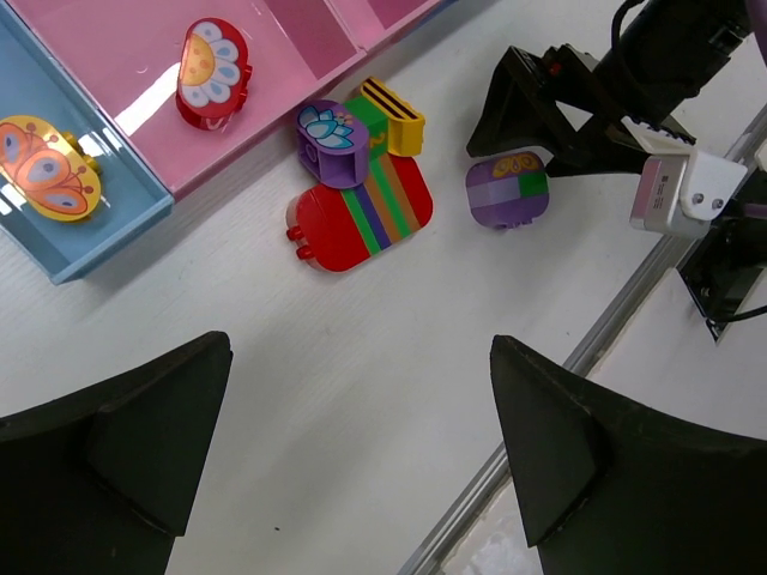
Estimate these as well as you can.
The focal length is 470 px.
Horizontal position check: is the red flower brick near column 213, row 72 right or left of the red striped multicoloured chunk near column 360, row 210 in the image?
left
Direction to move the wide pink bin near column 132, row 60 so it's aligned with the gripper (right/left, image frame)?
right
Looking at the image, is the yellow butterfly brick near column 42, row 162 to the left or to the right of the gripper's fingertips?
left
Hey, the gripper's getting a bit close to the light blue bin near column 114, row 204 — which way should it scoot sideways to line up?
left
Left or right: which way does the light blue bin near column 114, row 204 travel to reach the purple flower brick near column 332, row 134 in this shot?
right
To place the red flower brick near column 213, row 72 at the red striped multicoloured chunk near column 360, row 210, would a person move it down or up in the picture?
down
